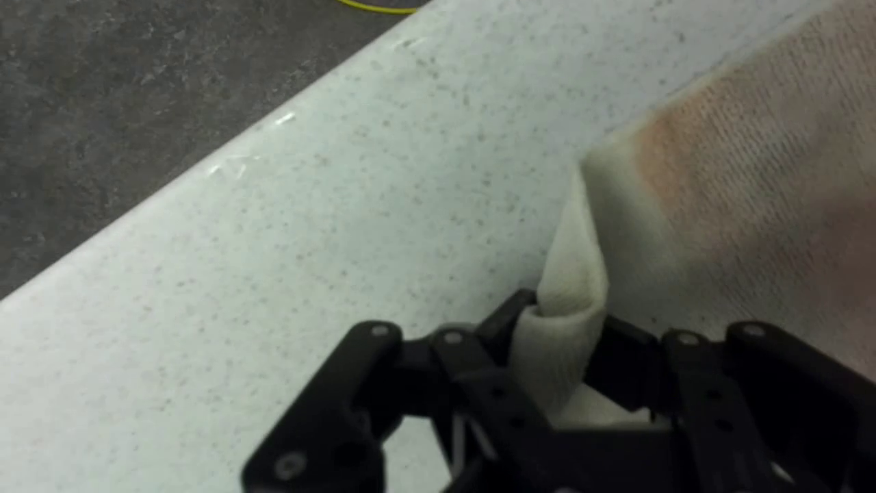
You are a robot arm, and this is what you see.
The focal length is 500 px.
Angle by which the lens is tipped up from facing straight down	19 degrees
